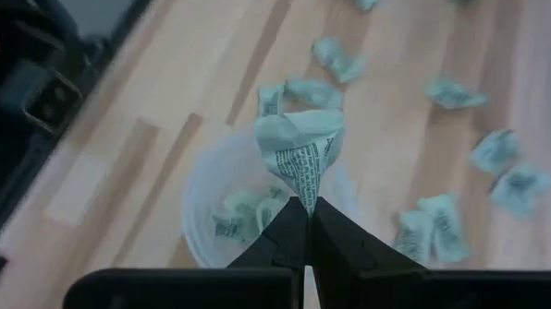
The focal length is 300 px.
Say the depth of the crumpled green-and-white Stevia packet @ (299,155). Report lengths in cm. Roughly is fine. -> 10 cm
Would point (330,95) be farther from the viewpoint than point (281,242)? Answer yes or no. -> yes
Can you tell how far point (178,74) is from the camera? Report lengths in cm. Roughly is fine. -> 31 cm
